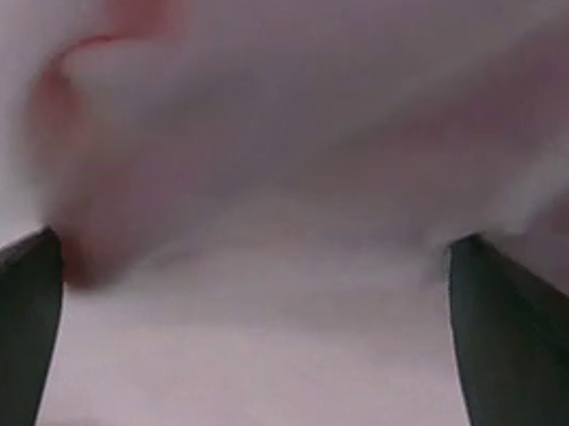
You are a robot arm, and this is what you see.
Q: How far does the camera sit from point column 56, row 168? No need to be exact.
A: roughly 14 centimetres
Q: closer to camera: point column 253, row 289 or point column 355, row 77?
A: point column 355, row 77
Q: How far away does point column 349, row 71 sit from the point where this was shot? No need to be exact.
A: roughly 12 centimetres
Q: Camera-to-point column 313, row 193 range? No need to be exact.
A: roughly 14 centimetres
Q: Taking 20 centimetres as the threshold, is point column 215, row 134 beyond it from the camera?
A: no
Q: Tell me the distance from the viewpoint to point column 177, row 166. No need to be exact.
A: roughly 14 centimetres
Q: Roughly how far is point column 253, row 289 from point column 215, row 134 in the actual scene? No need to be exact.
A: roughly 4 centimetres
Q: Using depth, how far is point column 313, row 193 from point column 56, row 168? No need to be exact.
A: roughly 4 centimetres
